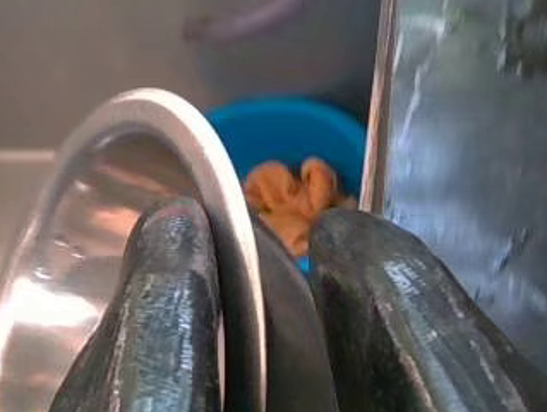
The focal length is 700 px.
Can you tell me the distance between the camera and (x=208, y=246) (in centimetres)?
8.5

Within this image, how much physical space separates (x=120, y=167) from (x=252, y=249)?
0.239 ft

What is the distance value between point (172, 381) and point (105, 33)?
1.431 feet

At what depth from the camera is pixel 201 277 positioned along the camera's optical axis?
0.249 feet

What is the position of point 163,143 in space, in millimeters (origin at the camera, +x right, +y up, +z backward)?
(-21, 12, -125)

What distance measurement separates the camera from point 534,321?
13.3 cm

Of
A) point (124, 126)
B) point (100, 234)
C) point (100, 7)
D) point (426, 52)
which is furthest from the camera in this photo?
point (100, 7)

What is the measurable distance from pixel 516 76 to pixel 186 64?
1.032 feet

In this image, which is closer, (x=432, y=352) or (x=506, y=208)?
(x=432, y=352)

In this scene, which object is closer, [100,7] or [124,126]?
[124,126]

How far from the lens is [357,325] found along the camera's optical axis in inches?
2.96

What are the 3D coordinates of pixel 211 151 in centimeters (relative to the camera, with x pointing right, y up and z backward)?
(-1.0, 0.8, -10.5)

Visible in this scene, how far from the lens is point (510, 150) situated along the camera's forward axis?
0.167 meters

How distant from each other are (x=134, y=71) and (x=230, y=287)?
0.419 m

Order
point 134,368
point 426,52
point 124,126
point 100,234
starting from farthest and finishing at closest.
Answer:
point 426,52, point 100,234, point 124,126, point 134,368

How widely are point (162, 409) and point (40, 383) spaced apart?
0.128m

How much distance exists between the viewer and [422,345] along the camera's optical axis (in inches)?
2.61

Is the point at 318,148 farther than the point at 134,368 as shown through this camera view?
Yes

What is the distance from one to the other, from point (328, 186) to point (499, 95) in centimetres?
26.6

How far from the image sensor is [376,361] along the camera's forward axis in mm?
70

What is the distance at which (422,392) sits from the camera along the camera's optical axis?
0.063 m

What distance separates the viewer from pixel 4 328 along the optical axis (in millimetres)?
178

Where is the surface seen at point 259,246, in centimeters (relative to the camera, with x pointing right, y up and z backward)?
(-0.2, -0.6, -9.6)
